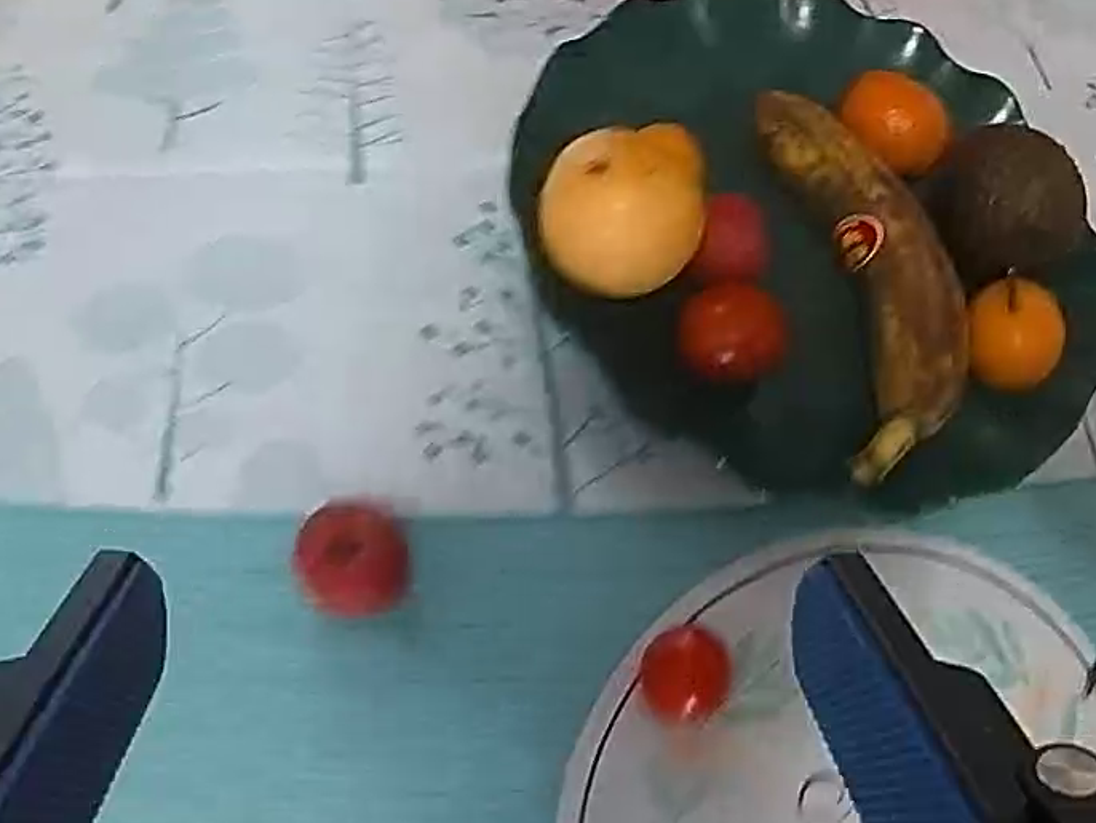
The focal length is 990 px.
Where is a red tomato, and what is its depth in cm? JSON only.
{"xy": [734, 334], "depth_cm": 30.6}
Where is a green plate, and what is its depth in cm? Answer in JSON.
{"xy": [690, 61], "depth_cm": 39.3}
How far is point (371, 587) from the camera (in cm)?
26.4
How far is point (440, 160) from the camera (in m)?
0.377
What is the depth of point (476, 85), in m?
0.399
